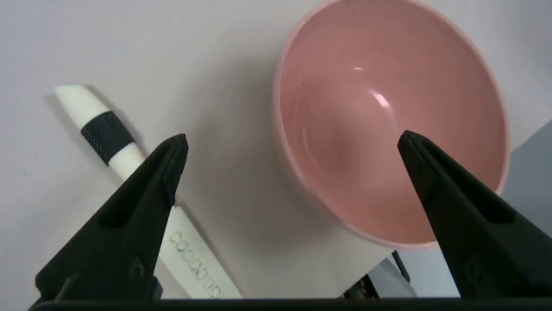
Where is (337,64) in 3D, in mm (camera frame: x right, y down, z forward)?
(49, -73, 216)

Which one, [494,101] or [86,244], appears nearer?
[86,244]

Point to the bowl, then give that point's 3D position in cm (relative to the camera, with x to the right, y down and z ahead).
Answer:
(392,121), at (9.8, -3.1, 23.2)

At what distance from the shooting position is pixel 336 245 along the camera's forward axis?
22.5 centimetres

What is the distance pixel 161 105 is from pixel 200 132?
35 mm

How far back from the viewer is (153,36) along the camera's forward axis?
222mm

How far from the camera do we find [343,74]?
8.78 inches

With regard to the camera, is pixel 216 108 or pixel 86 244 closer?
pixel 86 244

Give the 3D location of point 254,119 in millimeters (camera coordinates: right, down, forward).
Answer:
(-15, -32, 227)

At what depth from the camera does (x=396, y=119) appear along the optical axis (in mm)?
231

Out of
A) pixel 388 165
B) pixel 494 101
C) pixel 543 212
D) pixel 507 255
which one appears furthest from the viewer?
pixel 543 212

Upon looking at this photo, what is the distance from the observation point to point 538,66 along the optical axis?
1.052 feet

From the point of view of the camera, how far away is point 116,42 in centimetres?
21.4

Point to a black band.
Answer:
(109, 137)

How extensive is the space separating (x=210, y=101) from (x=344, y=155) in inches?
4.57

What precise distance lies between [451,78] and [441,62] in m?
0.013

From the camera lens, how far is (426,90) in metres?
0.211

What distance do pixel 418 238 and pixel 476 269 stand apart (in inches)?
3.12

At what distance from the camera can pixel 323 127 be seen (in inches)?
8.91
